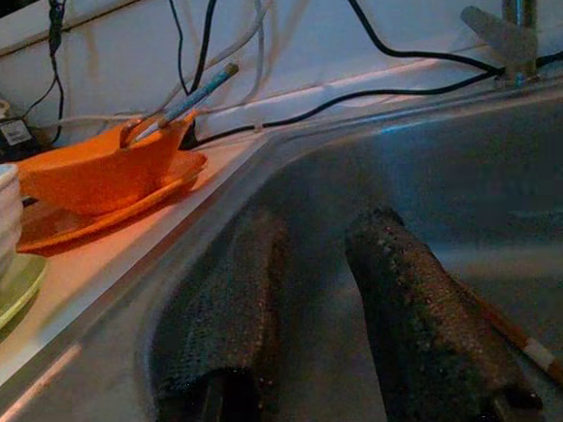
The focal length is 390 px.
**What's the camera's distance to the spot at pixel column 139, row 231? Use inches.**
That's 12.1 in.

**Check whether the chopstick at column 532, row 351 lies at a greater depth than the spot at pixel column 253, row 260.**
Yes

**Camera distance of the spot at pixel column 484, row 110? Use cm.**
Somewhere near 35.4 cm.

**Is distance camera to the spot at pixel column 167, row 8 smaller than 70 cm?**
Yes

